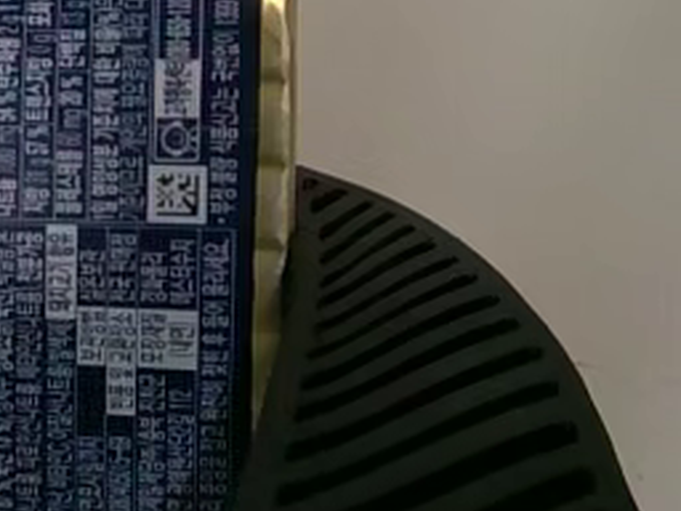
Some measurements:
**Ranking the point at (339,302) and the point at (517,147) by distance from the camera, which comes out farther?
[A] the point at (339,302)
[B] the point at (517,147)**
B

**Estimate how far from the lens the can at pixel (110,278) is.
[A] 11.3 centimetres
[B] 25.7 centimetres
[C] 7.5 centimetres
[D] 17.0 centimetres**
A

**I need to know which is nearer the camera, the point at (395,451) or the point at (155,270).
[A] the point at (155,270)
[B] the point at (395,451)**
B

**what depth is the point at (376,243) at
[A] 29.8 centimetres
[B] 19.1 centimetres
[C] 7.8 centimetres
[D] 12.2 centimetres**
D

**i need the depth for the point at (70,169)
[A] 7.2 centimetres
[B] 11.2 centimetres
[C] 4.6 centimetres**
B

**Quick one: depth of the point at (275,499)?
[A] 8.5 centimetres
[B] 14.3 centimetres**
A

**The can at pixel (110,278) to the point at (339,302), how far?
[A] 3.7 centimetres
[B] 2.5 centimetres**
B

